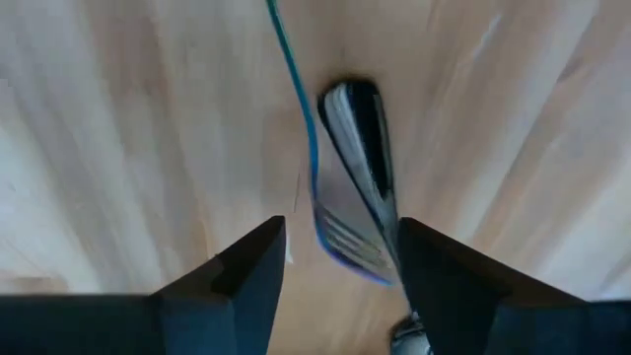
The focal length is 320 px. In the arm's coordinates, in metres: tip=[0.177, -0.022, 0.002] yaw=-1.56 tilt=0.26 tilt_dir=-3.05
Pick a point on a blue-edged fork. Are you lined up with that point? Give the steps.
Blue-edged fork: pixel (339, 232)
Spot straight below the gripper: (340, 201)
Error right in the image ≈ 0.001 m
Error up in the image ≈ -0.016 m
Image right, in the arm's axes = (cos(yaw), sin(yaw)) = (cos(-1.56), sin(-1.56)) = (0.011, -1.000)
Image up, in the arm's axes = (-sin(yaw), cos(yaw)) = (1.000, 0.011)
Move = error right × image right + error up × image up = 0.001 × (0.011, -1.000) + (-0.016) × (1.000, 0.011) = (-0.016, -0.001) m
New position = tip + move = (0.177, -0.022) + (-0.016, -0.001) = (0.161, -0.023) m
Distance to move = √((-0.016)² + (-0.001)²) = 0.016 m
Lined up (within 0.02 m)? 0.016 < 0.02, so yes
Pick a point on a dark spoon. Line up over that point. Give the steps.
Dark spoon: pixel (360, 124)
Spot straight below the gripper: (340, 201)
Error right in the image ≈ 0.004 m
Error up in the image ≈ 0.035 m
Image right, in the arm's axes = (cos(yaw), sin(yaw)) = (cos(-1.56), sin(-1.56)) = (0.011, -1.000)
Image up, in the arm's axes = (-sin(yaw), cos(yaw)) = (1.000, 0.011)
Move = error right × image right + error up × image up = 0.004 × (0.011, -1.000) + 0.035 × (1.000, 0.011) = (0.035, -0.004) m
New position = tip + move = (0.177, -0.022) + (0.035, -0.004) = (0.212, -0.026) m
Distance to move = √(0.035² + (-0.004)²) = 0.035 m
Lined up before moving (within 0.02 m)? 0.035 ≥ 0.02, so no
